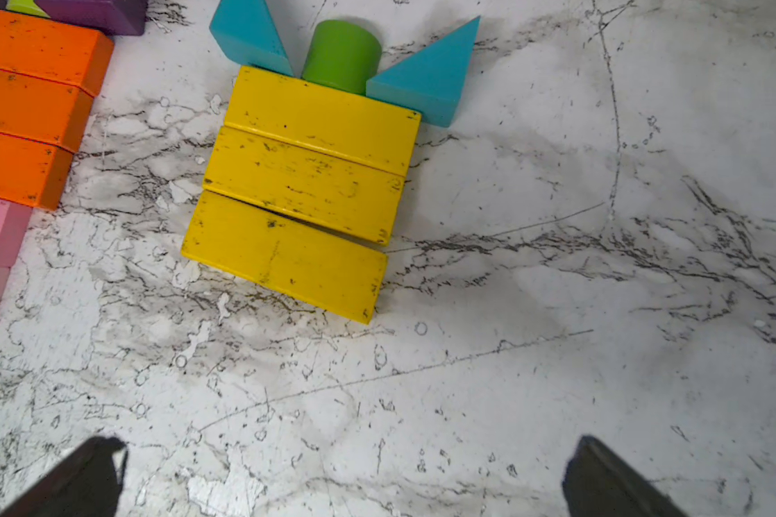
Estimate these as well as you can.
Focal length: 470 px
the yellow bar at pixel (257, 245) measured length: 9.0 cm
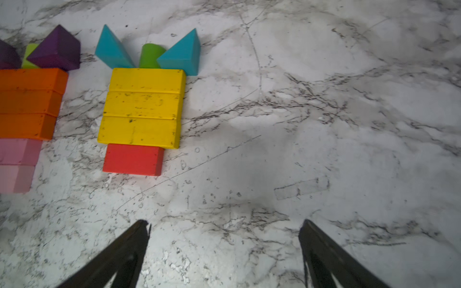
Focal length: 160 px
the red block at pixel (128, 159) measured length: 6.4 cm
